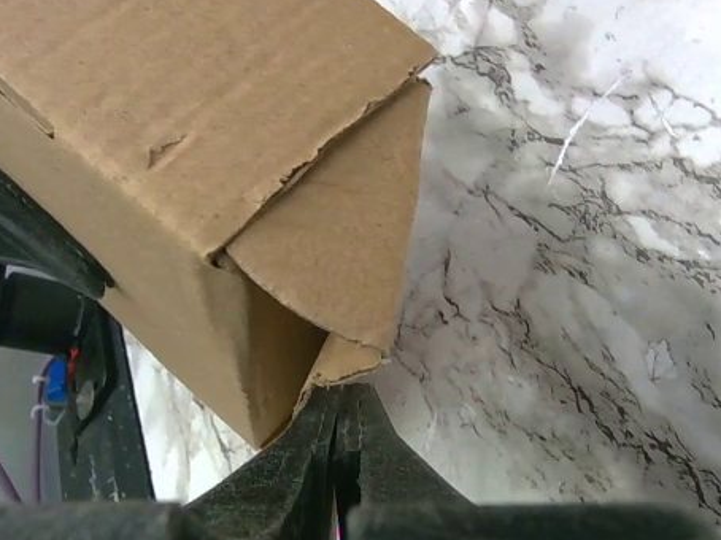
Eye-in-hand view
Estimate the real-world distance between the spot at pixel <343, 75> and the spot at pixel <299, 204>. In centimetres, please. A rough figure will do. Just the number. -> 2
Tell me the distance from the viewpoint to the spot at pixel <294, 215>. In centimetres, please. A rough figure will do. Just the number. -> 9
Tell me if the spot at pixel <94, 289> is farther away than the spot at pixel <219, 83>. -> Yes
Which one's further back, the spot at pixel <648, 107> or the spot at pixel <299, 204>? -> spot at pixel <648, 107>
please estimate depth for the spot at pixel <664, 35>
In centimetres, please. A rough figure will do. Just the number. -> 20
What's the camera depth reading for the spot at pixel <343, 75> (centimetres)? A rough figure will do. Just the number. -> 10
